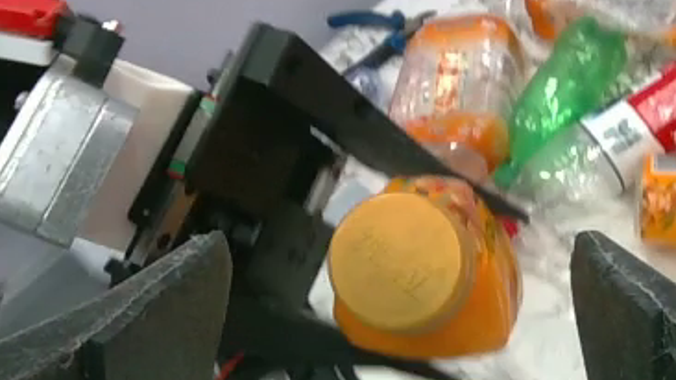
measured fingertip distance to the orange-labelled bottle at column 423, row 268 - 47 millimeters
